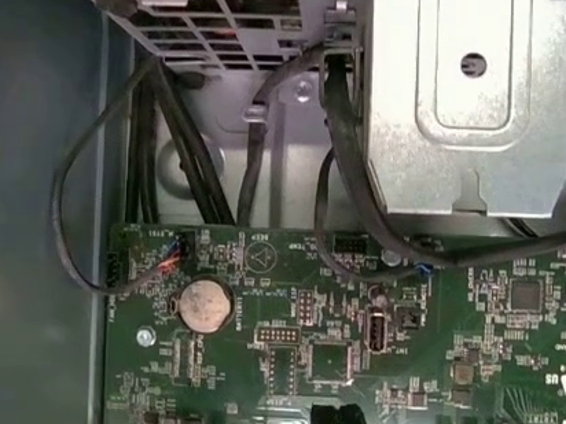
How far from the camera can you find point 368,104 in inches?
5.14

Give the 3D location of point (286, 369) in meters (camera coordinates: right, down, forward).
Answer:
(0.002, 0.061, 0.212)

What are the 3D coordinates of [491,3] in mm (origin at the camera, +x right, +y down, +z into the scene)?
(49, -49, 125)

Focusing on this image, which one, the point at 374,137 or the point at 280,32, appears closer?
the point at 374,137

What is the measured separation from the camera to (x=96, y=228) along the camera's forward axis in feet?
0.687

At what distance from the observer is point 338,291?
8.29 inches

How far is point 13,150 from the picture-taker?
15.2cm

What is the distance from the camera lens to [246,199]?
0.225 meters

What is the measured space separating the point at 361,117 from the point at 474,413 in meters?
0.133

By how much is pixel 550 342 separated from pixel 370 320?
0.234 feet

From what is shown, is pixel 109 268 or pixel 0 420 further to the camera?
pixel 109 268

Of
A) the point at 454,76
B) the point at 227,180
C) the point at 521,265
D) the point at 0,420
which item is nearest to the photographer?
the point at 454,76

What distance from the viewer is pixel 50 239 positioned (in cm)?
17.6

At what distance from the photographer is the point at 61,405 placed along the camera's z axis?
0.189m

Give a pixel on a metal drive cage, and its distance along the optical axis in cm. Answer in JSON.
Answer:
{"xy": [467, 67], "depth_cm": 12.8}

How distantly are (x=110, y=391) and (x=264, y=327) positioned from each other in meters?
0.066

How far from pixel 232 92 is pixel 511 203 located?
13.6cm

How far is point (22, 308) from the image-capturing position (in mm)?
162
